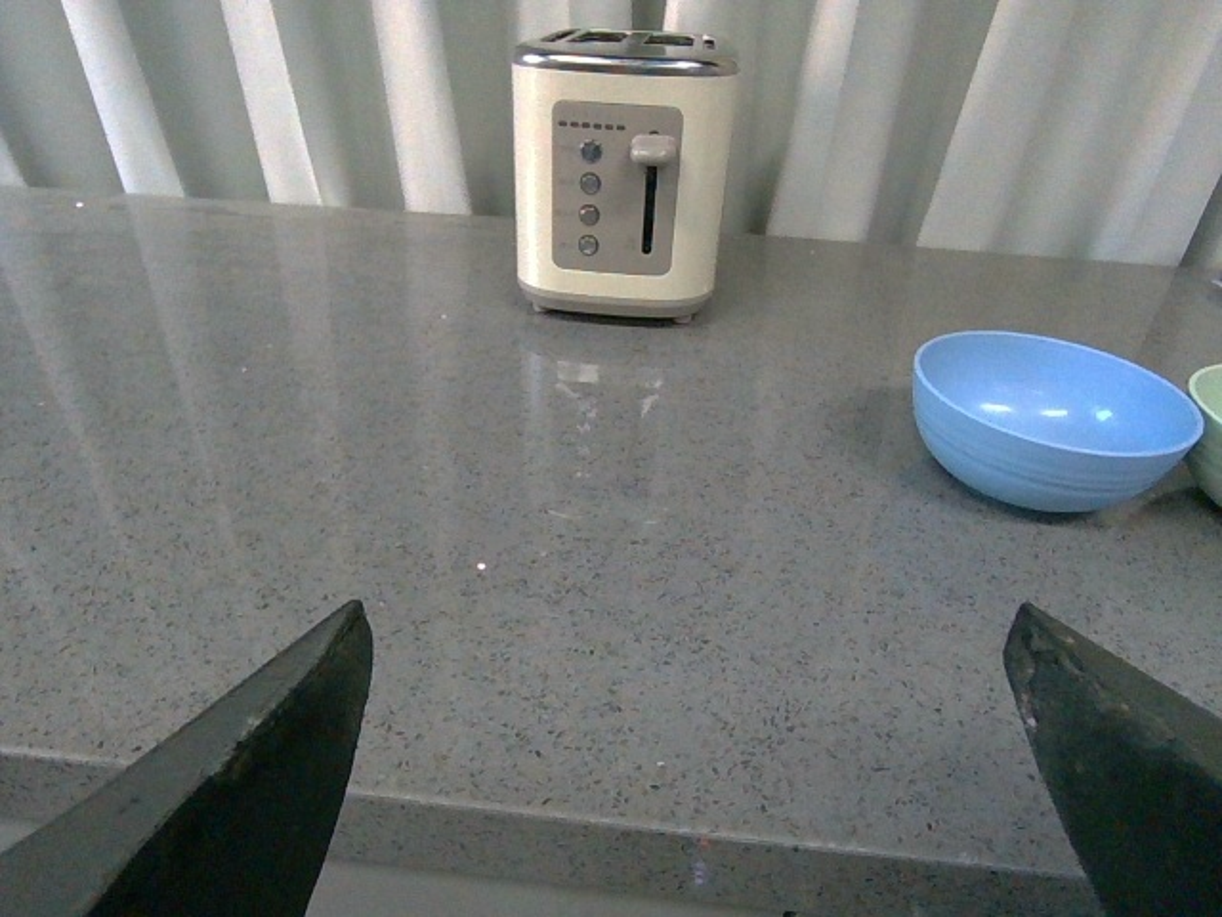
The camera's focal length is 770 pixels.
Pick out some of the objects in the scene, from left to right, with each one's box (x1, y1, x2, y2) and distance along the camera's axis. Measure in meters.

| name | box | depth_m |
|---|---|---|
| white curtain | [0, 0, 1222, 267] | 0.720 |
| cream toaster | [512, 29, 737, 321] | 0.490 |
| blue bowl | [913, 331, 1203, 512] | 0.434 |
| green bowl | [1186, 365, 1222, 506] | 0.378 |

